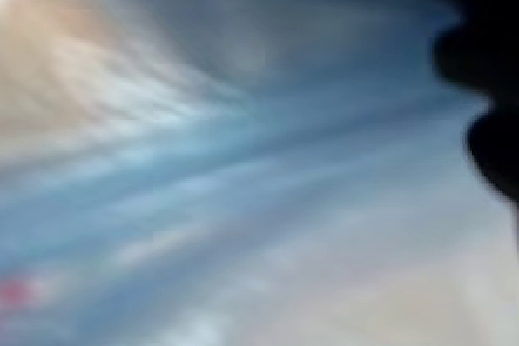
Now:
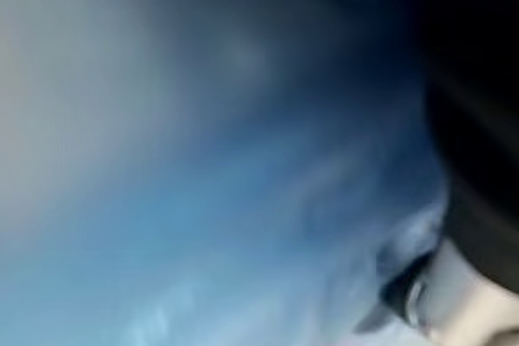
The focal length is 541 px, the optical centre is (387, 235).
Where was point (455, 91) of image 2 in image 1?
on the gripper
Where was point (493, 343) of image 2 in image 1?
on the gripper
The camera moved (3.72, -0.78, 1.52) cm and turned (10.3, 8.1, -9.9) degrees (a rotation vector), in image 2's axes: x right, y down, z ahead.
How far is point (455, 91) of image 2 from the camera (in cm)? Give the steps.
Match in image 1: it moves with the camera, so can't triangulate
Estimated depth ≈ 6.0 cm
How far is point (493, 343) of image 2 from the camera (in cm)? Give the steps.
Match in image 1: it moves with the camera, so can't triangulate
Estimated depth ≈ 9.6 cm
